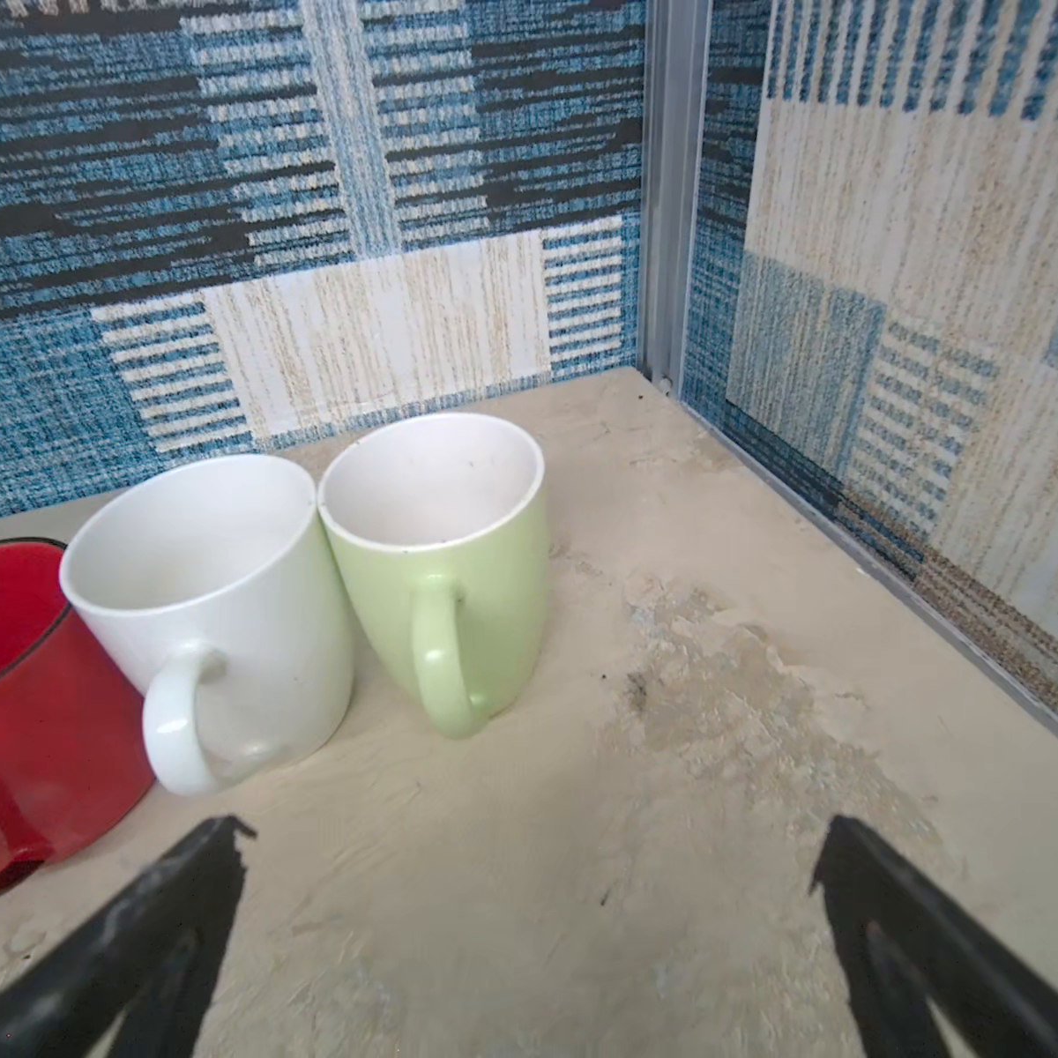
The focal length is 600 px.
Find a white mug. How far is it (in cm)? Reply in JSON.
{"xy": [198, 570], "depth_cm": 24.1}
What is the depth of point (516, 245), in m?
0.470
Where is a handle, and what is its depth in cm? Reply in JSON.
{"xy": [445, 699], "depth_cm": 16.9}
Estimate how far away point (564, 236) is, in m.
0.479
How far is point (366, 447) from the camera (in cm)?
23.4
